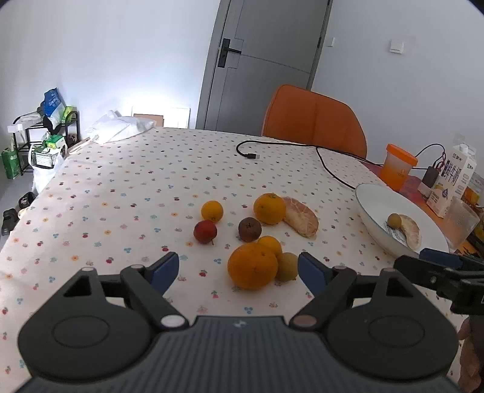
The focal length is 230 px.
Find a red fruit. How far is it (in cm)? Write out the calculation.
Position in the image: (206, 232)
Opposite edges: (193, 231), (217, 232)
Span in the image = sqrt((217 - 193)**2 + (232 - 231)**2) = 24 px
Real span ~ 2.4 cm
Distance from the camera = focal length * real span / span in the image = 230 * 2.4 / 24 = 23.0 cm
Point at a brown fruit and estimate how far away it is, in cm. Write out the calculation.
Position in the image: (250, 229)
Opposite edges: (238, 230), (261, 230)
Span in the image = 261 - 238 = 23 px
Real span ~ 2.5 cm
Distance from the camera = focal length * real span / span in the image = 230 * 2.5 / 23 = 25.0 cm
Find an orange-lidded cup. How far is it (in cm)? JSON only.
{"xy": [398, 165], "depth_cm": 48.2}
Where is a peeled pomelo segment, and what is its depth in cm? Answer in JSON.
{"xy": [301, 216], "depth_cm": 27.7}
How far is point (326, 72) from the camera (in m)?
1.445
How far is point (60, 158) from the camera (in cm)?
114.4
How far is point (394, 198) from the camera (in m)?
0.371
